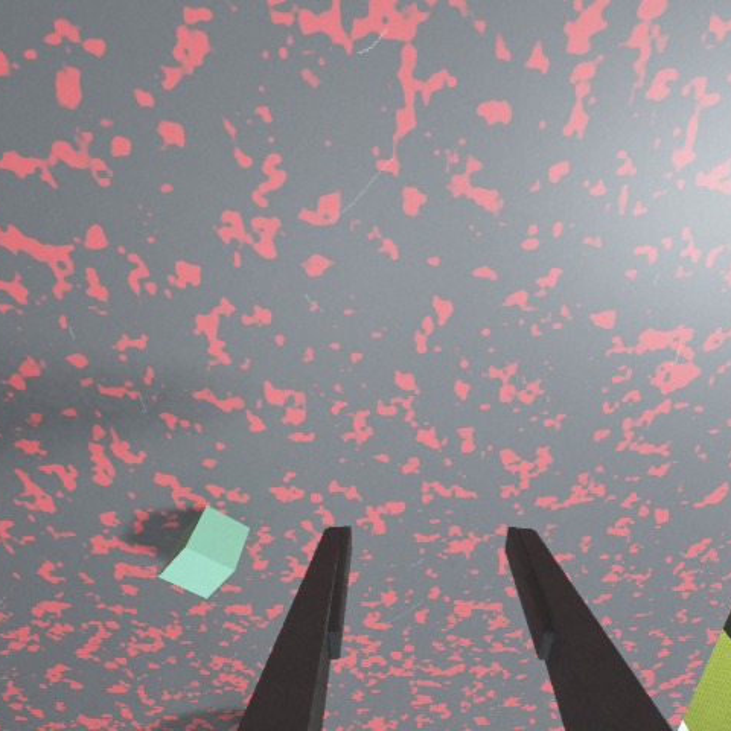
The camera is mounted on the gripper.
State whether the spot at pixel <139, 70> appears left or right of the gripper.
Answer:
left
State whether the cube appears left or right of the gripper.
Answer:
left
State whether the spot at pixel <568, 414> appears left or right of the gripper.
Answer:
right
